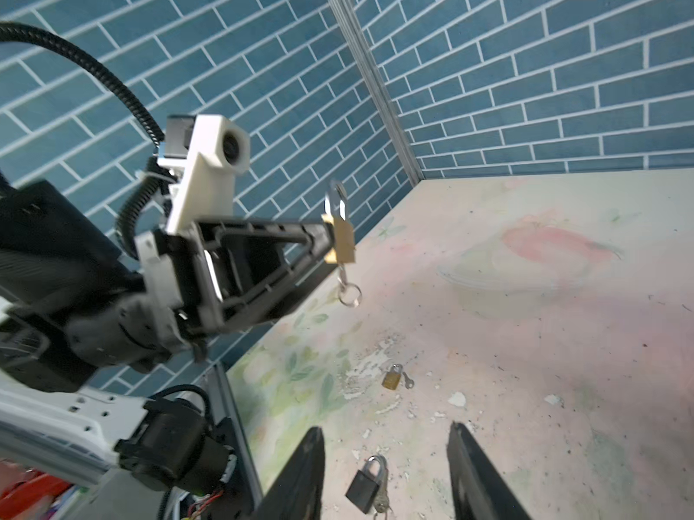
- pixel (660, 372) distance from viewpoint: 23.8 cm
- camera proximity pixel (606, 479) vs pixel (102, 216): pixel (606, 479)
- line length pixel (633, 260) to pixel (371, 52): 72.4 cm
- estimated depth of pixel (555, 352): 30.6 cm
